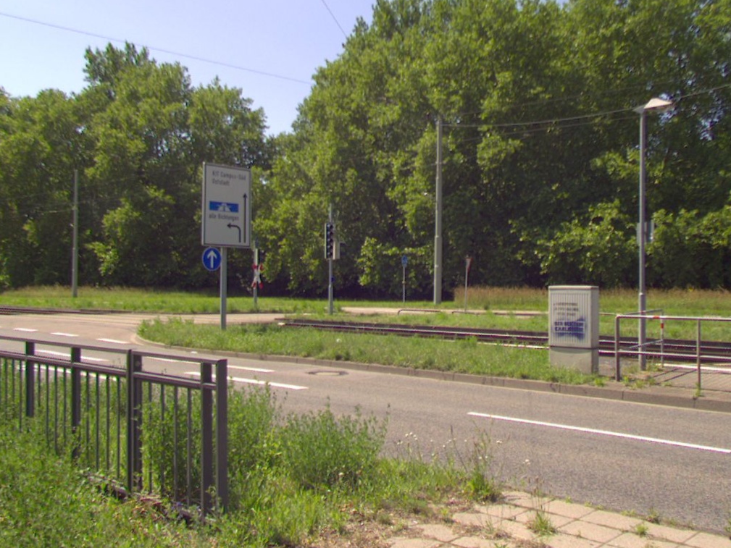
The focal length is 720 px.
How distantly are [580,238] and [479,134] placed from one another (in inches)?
408

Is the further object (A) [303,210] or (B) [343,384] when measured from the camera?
(A) [303,210]

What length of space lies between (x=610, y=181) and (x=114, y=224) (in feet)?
146

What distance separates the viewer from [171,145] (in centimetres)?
7378

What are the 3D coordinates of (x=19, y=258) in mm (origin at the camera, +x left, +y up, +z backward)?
(34501, 1464, -72086)

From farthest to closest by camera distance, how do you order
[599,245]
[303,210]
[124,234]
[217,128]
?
1. [217,128]
2. [124,234]
3. [303,210]
4. [599,245]

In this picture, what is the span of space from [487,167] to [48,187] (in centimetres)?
4819

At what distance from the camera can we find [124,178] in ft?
228

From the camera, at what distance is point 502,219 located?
1906 inches

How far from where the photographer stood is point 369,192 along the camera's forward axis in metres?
51.8

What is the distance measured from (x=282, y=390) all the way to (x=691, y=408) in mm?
5779

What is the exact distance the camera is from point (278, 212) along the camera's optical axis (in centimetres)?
5636

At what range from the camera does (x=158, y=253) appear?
2812 inches

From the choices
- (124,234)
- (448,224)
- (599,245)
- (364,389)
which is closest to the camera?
(364,389)

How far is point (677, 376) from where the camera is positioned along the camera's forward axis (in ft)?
38.3

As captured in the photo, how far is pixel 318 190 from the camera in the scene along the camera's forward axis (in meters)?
54.0

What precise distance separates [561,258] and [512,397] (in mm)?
34316

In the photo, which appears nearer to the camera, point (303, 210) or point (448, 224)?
point (448, 224)

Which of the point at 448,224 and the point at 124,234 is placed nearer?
the point at 448,224

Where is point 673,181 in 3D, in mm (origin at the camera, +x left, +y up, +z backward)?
(-19764, 5812, -46434)

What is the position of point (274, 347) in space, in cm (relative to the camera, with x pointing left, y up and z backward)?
(204, -161, -1623)

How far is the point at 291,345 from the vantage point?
16239mm

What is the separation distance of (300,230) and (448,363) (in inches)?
1659
